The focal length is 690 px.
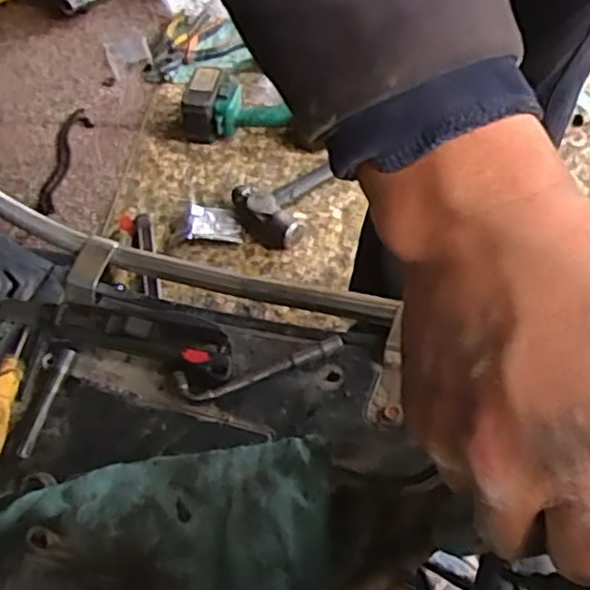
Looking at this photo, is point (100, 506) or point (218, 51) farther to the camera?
point (218, 51)

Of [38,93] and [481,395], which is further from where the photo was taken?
[38,93]

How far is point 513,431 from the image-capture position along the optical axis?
195 millimetres

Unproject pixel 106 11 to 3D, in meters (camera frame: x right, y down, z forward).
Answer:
(-0.398, -0.600, 1.459)

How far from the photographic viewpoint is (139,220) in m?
1.018

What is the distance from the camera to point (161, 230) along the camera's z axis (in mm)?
1006

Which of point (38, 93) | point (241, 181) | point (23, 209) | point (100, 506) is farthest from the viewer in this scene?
point (38, 93)

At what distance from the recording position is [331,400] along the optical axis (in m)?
0.440

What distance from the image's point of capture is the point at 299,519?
399mm

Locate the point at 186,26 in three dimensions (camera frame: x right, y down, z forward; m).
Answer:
(-0.217, -0.534, 1.376)

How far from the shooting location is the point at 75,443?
445 millimetres

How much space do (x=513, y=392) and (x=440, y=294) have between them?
0.127 ft

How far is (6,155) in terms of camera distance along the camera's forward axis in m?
1.151

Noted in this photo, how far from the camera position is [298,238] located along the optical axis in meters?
0.977

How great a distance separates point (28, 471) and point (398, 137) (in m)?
0.337

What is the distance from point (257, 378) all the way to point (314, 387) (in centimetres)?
3.8

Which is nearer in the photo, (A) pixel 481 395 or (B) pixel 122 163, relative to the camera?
(A) pixel 481 395

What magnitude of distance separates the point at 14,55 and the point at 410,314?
1374mm

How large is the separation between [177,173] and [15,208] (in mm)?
564

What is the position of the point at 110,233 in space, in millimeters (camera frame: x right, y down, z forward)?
(-272, -91, 1019)

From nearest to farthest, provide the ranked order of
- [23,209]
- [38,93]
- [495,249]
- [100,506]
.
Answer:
[495,249]
[100,506]
[23,209]
[38,93]

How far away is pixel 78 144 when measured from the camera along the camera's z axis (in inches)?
45.71

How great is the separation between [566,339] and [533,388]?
1.6cm
